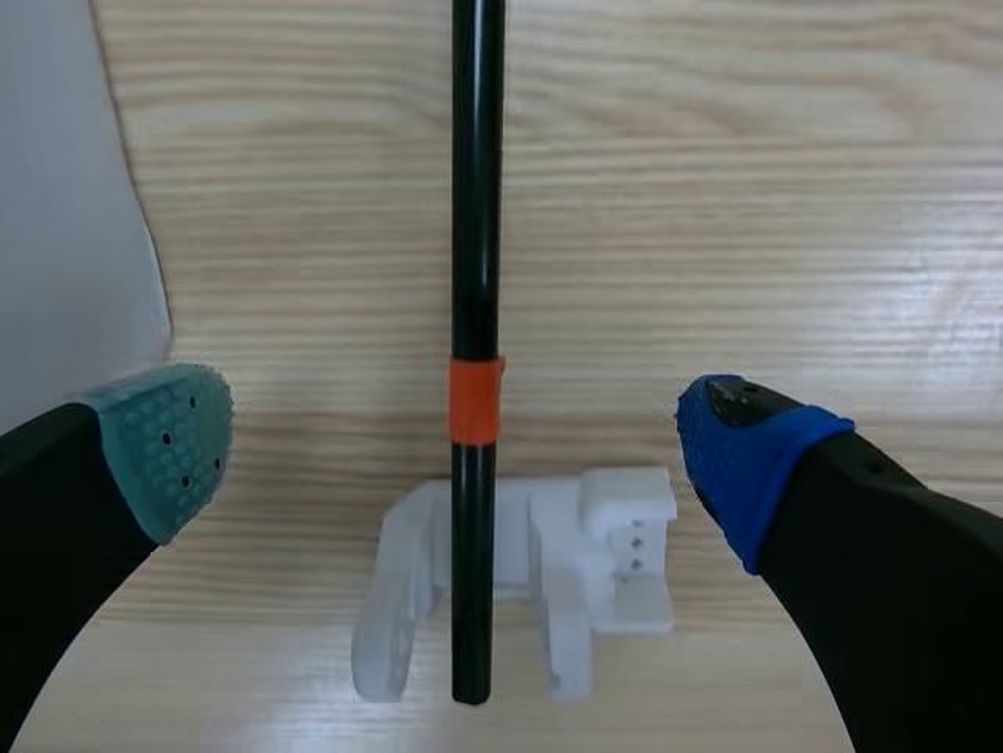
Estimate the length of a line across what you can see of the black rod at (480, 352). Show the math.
Physical size ≈ 1.1 cm
Opposite edges: (452, 352), (497, 353)
Size in the image = √((497 − 452)² + (353 − 352)²) = 45 px
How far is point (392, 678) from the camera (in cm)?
14.9
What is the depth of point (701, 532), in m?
0.199
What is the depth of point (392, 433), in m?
0.187
